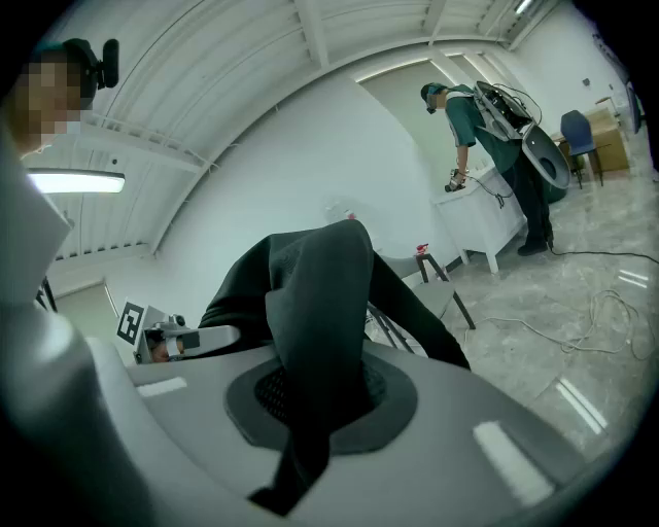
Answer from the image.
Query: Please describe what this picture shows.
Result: A wide-angle view of a white-walled room shows a dark garment lying over a pale surface with a dark-rimmed opening, one person close at the left, and another person wearing equipment on their back while leaning over white furniture.
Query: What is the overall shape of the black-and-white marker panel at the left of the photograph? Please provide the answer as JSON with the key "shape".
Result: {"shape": "square"}
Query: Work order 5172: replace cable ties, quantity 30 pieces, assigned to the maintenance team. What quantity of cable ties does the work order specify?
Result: 30 pieces
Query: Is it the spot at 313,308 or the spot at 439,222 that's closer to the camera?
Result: The spot at 313,308.
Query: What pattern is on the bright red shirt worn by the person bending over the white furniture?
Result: The shirt is green, not red.
